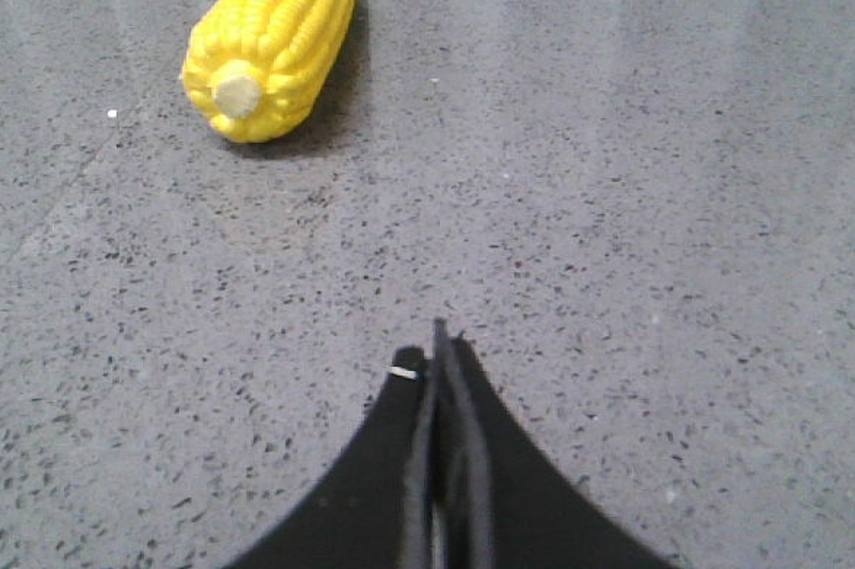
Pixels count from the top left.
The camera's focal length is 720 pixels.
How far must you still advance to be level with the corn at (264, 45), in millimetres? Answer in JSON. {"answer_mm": 142}
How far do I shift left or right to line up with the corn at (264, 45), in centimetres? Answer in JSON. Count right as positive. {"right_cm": -5.6}
